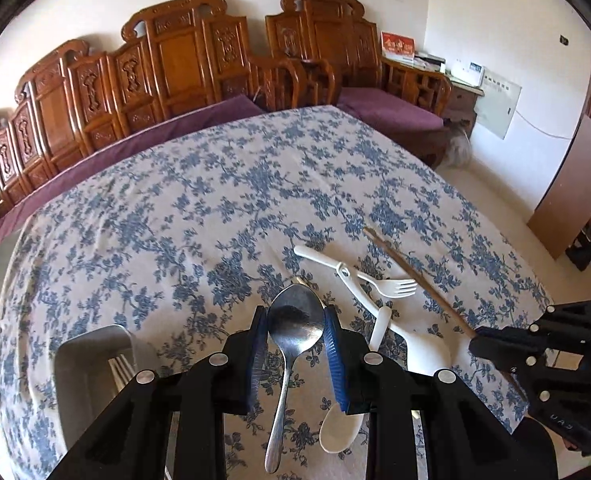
Figure out whether the spot at pixel column 374, row 349 or the metal spoon at pixel column 291, row 339 is nearer the camera. Reply in plain English.

That's the metal spoon at pixel column 291, row 339.

The spot at pixel column 198, row 236 is how far from the camera? Reply in plain English.

It's about 12.4 inches away.

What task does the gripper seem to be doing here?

Sorting or picking up utensils

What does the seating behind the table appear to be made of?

It appears to be made of carved wood with purple cushions.

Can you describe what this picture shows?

Black gripper jaws reach over a round table with a floral cloth, several utensils and a grey container, with carved wooden seating behind it.

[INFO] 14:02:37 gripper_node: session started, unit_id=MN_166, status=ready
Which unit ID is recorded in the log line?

The unit ID is MN_166.

Please report the distance between the lens and the blue-flowered cloth at pixel column 201, row 203. Reply in plain English.

14.3 inches from the camera.

